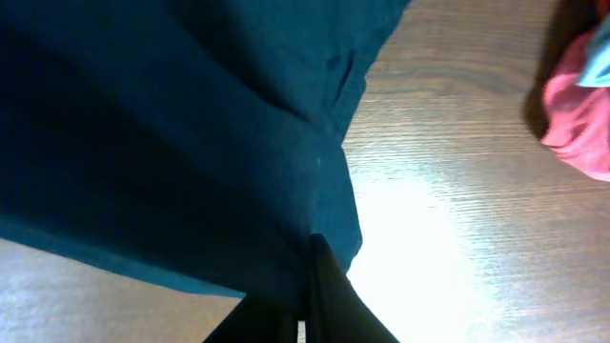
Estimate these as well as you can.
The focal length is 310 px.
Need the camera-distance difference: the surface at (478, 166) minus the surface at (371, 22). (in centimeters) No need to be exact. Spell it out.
Four centimetres.

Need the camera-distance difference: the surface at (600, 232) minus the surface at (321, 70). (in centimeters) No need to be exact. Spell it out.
Eight centimetres.

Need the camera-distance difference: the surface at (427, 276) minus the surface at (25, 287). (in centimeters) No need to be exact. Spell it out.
Five centimetres.

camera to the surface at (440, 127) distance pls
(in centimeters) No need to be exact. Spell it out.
Twenty centimetres.

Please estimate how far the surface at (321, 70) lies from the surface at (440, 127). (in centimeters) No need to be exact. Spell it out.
Nine centimetres.

